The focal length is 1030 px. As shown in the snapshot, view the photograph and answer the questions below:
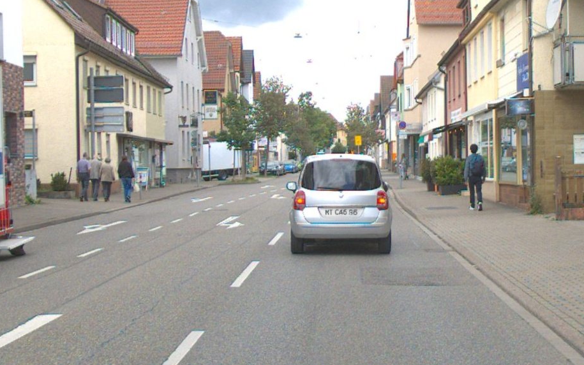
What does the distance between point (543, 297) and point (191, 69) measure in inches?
2494

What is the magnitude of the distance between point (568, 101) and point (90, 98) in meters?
22.5

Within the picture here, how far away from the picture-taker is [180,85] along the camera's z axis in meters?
68.3

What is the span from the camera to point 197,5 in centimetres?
7441

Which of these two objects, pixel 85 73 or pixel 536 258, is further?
pixel 85 73

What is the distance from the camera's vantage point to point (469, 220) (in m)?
25.3

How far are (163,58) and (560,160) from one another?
153 ft

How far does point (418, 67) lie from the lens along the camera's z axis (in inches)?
2691

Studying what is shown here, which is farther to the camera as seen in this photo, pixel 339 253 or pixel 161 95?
pixel 161 95

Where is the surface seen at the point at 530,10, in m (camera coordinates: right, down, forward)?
(6.06, -4.18, 25.82)

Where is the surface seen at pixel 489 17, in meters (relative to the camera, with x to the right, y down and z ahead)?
(6.24, -4.96, 32.07)

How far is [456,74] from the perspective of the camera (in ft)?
143

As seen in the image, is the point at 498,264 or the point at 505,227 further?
the point at 505,227

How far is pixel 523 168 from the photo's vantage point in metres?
28.0

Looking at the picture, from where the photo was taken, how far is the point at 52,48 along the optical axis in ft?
134

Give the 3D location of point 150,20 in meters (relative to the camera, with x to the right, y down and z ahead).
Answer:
(-9.41, -10.35, 69.63)

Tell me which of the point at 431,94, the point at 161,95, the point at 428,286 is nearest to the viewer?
the point at 428,286

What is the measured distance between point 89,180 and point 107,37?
12787mm

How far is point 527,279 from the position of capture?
1315 cm

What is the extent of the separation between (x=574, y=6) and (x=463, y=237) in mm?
8387

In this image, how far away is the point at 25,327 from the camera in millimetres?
10203

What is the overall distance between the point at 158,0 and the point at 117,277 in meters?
58.6

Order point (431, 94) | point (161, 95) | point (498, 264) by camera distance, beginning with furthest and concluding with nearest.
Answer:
point (161, 95) → point (431, 94) → point (498, 264)
